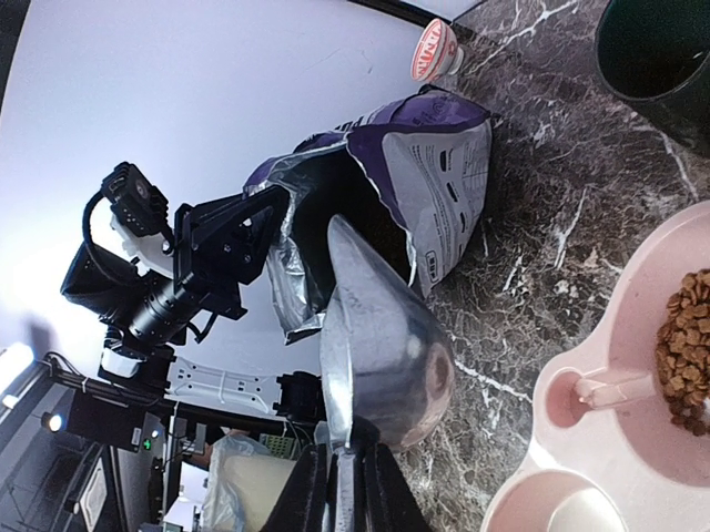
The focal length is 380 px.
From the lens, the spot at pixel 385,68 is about 0.70m away.
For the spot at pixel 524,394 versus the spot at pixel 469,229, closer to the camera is the spot at pixel 524,394.
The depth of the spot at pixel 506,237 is 0.36m.
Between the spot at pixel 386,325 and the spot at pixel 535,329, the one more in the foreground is the spot at pixel 386,325.
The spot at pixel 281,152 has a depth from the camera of 0.73m.
